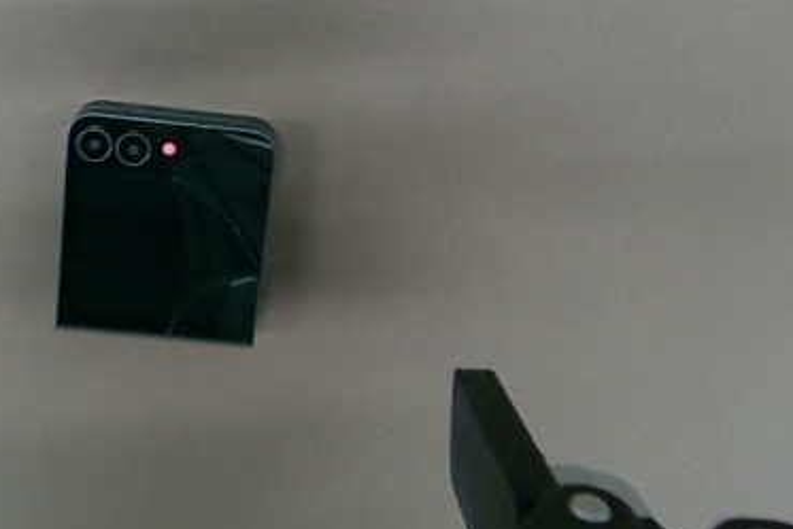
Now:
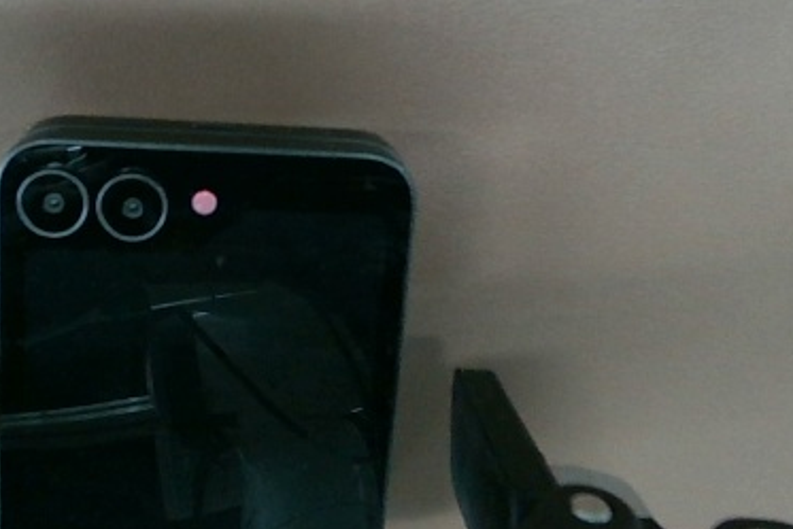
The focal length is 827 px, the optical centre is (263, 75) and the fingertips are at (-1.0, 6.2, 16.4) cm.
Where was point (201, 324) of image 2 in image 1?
[164, 208]
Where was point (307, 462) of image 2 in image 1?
[216, 283]
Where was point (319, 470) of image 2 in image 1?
[222, 288]
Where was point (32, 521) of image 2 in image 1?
[76, 305]
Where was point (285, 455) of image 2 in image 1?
[205, 280]
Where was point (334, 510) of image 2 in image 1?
[230, 312]
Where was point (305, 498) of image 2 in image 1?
[212, 304]
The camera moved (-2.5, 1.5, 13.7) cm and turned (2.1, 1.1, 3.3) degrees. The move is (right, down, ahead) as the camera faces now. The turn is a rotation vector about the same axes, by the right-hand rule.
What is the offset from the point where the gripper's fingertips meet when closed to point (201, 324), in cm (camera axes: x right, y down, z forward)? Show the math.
Match in image 1: (164, 208)
Lens distortion: small
Without the rotation = (164, 208) rotated by (-2.1, -1.1, -3.3) degrees = (156, 246)
Disparity in y = 246 - 324 = -78 px
Pixels from centre = 246 - 75 = 171 px
Depth = (focal length * move down - pixels from centre * move ahead) / disparity = (827 * 1.5 - 171 * 13.7) / (-78) = (1240.5 - 2342.7) / (-78) = -1102.2 / (-78) = 14.1 cm
Right of the camera = (x - centre x) * depth / focal length = (201 - 263) * 14.1 / 827 = -1.1 cm
Down from the camera = (y - centre y) * depth / focal length = (324 - 75) * 14.1 / 827 = 4.2 cm
From the fingertips = (right, down, depth) - fingertips = (-1.1, 4.2, 14.1) - (-1.0, 6.2, 16.4) = (-0.1, -2.0, -2.3) cm
If I closed now, would that point be between the fingertips? no
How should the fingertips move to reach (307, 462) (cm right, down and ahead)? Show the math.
Match in image 1: (216, 283)
Lens distortion: small
Without the rotation = (216, 283) rotated by (-2.1, -1.1, -3.3) degrees = (213, 319)
Disparity in y = 319 - 462 = -143 px
Pixels from centre = 319 - 75 = 244 px
Depth = (focal length * move down - pixels from centre * move ahead) / disparity = (827 * 1.5 - 244 * 13.7) / (-143) = (1240.5 - 3342.8) / (-143) = -2102.3 / (-143) = 14.7 cm
Right of the camera = (x - centre x) * depth / focal length = (307 - 263) * 14.7 / 827 = 0.8 cm
Down from the camera = (y - centre y) * depth / focal length = (462 - 75) * 14.7 / 827 = 6.9 cm
From the fingertips = (right, down, depth) - fingertips = (0.8, 6.9, 14.7) - (-1.0, 6.2, 16.4) = (1.8, 0.7, -1.7) cm
If I closed now, would that point be between the fingertips? yes
